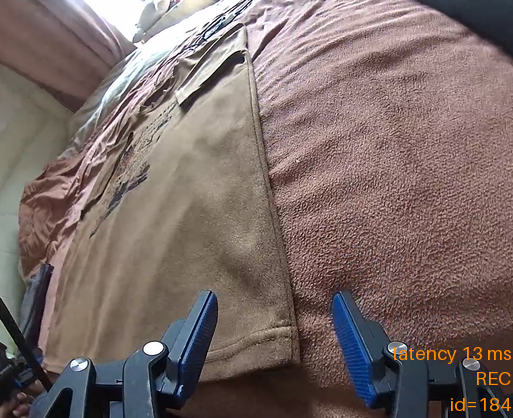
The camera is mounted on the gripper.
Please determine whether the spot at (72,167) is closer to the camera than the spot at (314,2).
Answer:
No.
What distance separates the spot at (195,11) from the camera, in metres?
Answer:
1.315 metres.
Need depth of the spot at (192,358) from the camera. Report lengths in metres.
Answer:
0.075 metres.
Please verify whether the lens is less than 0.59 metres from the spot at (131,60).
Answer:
No.
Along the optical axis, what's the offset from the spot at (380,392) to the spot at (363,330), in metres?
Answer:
0.023 metres.
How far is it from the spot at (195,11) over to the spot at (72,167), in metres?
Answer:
1.155 metres.
